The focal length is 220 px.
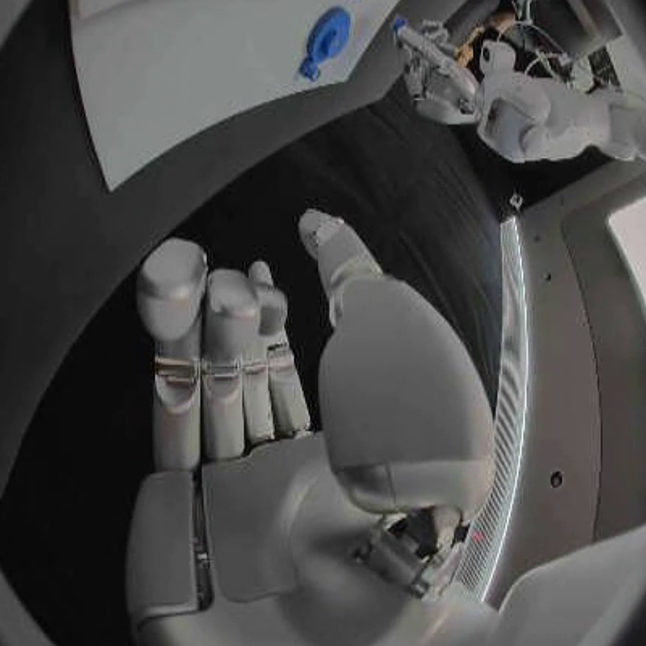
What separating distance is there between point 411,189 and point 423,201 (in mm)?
136

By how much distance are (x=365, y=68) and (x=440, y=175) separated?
5.104 ft

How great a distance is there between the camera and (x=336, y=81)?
28.1cm

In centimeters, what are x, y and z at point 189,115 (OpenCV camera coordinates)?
(-11.0, -13.8, 12.8)

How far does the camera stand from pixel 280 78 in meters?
0.180

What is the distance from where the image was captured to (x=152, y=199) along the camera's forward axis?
17.0 cm

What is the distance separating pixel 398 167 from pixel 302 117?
1.108 metres

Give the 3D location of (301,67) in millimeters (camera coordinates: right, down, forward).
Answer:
(-22, -238, 184)

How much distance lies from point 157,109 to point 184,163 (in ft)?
0.283

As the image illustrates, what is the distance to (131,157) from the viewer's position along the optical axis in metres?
0.106

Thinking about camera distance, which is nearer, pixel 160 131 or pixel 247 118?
pixel 160 131

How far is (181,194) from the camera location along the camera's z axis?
211 millimetres

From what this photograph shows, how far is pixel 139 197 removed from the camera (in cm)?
15.1

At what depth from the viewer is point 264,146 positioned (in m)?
0.295

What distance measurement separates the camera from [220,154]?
0.718 feet

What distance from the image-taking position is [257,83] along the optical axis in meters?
0.161

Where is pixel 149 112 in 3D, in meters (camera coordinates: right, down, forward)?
(-0.120, -0.117, 0.093)

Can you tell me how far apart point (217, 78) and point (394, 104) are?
1.823m

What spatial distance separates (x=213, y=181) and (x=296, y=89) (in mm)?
151

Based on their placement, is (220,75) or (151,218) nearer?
(220,75)
